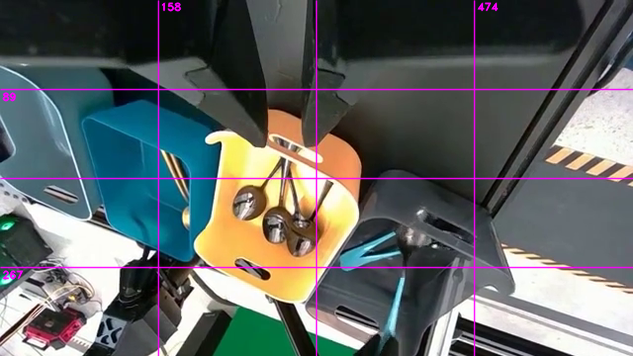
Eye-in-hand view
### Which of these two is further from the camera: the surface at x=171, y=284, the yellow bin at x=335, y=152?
The surface at x=171, y=284.

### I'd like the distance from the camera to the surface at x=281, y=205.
0.393 m.

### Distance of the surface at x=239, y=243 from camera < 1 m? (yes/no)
Yes.

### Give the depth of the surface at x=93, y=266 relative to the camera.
2.903 m.

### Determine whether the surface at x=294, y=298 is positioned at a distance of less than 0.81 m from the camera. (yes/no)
Yes.

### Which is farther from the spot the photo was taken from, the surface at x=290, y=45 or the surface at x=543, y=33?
The surface at x=290, y=45.

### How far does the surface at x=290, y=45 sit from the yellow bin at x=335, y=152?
0.101 m.

